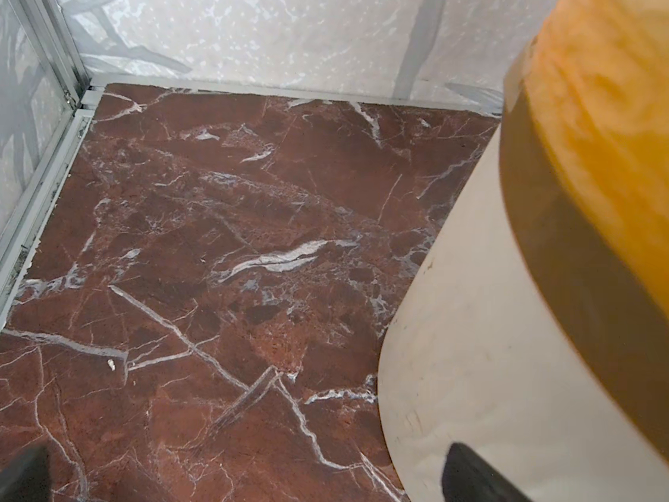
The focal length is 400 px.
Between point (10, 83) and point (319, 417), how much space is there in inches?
16.53

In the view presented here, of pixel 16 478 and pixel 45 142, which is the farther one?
pixel 45 142

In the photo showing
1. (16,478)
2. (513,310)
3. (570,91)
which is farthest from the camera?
(513,310)

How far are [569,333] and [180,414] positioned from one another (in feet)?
0.822

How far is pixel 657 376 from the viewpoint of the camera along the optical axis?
0.084 meters

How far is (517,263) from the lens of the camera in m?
0.124

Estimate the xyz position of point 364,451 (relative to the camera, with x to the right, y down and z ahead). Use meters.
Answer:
(0.017, 0.127, 0.287)

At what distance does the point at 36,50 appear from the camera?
37.1cm

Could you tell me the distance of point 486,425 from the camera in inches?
6.00

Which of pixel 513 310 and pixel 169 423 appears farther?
pixel 169 423

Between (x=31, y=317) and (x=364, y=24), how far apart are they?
0.396 meters

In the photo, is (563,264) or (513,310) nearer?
(563,264)

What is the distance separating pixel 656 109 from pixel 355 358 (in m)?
0.261

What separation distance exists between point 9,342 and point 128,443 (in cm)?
12.5

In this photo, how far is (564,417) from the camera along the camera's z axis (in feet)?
0.374

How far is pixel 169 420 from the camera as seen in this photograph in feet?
0.885

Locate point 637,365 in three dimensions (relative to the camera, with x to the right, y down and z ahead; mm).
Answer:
(53, 19, 88)

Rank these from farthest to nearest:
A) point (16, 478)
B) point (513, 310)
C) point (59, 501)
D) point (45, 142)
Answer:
point (45, 142)
point (59, 501)
point (513, 310)
point (16, 478)

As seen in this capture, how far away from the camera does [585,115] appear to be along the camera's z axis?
0.092m

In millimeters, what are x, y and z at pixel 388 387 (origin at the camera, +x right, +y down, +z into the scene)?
(31, 81, 272)

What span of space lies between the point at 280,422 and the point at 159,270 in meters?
0.150

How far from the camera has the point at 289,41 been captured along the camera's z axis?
1.373 ft

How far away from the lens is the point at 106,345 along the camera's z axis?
28.3 centimetres
